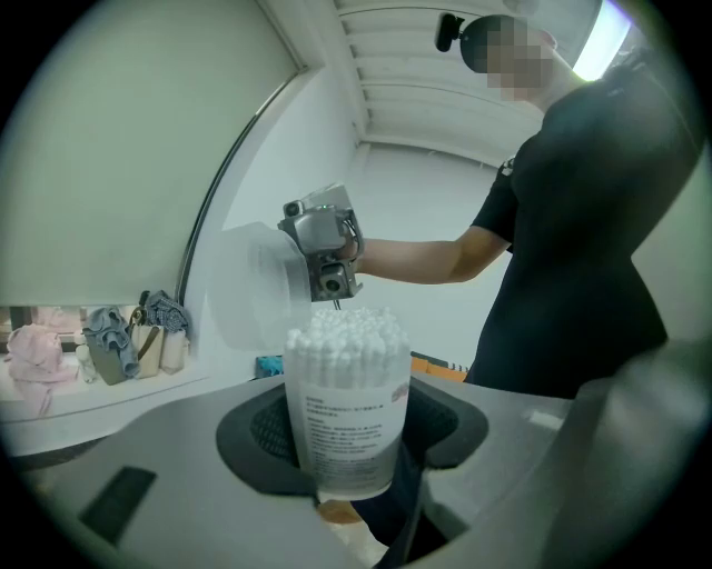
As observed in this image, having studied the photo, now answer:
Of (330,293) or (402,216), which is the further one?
(402,216)

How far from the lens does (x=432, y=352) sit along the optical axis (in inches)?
55.90

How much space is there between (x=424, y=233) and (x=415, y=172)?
752mm

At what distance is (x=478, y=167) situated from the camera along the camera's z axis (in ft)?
4.676

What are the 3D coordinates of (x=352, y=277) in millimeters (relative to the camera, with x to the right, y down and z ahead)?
(-4, -9, 226)

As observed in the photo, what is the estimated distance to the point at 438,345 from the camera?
141.9 cm

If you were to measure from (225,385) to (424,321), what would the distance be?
1.693 metres

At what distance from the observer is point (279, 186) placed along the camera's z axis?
95.8 centimetres

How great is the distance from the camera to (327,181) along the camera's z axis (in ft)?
4.705

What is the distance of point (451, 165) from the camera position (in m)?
1.519

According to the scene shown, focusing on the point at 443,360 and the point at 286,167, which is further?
the point at 443,360

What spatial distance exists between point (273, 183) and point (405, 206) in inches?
50.56

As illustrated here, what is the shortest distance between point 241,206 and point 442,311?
5.653ft

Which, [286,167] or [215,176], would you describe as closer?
[215,176]

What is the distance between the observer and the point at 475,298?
1.387m

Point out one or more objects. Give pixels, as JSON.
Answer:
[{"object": "cotton swabs", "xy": [345, 330]}, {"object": "cotton swab container", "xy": [347, 395]}]

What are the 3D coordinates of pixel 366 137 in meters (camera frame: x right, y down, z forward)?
(0.138, -1.803, 1.669)

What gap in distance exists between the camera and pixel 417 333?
4.861ft
